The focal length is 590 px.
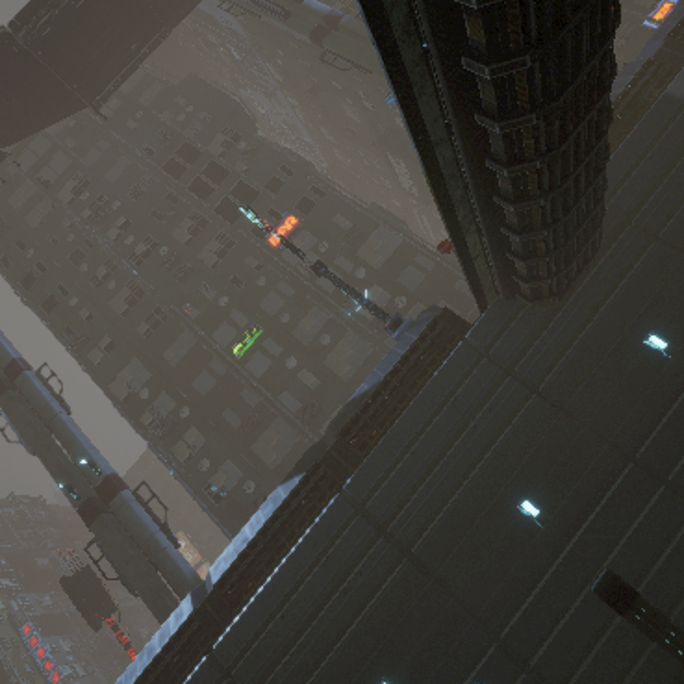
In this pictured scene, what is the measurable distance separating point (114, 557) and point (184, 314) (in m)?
14.5

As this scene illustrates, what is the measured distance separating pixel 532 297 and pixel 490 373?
261 centimetres

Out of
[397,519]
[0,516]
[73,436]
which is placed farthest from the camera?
[0,516]

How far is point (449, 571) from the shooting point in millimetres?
16443

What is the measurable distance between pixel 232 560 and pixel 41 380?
1650 centimetres

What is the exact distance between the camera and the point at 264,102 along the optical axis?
191 feet

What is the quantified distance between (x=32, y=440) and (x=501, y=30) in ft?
91.2

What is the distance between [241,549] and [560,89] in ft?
52.4

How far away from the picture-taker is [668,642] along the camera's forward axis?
13086mm

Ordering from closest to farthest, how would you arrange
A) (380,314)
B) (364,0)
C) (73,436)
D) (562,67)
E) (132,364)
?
(364,0) < (562,67) < (380,314) < (73,436) < (132,364)

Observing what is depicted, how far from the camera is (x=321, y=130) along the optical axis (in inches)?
2076

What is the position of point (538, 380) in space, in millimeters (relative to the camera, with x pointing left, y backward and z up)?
(-5867, -17101, -1151)

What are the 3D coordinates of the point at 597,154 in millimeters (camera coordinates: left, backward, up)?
(-5876, -12986, 4280)

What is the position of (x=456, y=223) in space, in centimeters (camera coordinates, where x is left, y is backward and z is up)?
(-284, -1418, 289)

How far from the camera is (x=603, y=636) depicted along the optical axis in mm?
14463

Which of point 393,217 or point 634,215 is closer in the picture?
point 634,215

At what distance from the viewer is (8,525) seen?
74.7 metres

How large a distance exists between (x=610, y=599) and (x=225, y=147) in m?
37.5

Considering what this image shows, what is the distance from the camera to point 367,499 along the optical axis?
17.9 m

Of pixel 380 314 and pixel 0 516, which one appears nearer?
pixel 380 314

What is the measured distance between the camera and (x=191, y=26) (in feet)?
174

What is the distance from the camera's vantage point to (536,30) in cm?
861

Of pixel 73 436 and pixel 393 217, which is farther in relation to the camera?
pixel 393 217
